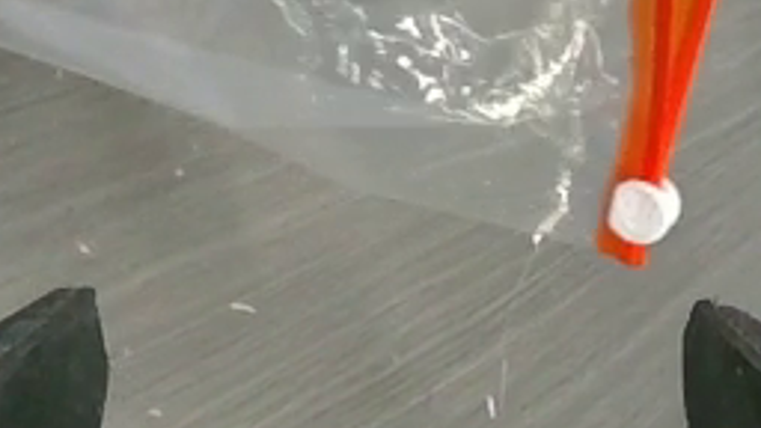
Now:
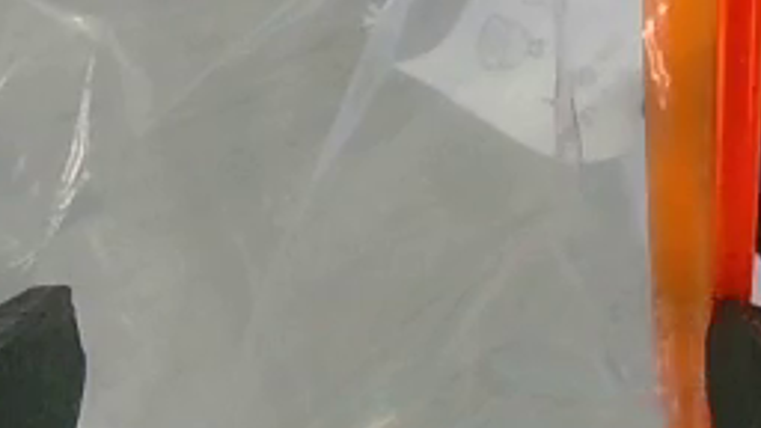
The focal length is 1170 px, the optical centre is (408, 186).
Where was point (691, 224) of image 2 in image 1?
moved
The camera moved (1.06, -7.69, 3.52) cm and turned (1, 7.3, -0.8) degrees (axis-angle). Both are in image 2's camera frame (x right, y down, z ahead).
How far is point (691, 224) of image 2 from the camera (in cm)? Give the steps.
Match in image 1: it moved, so can't triangulate
Depth ≈ 14.9 cm
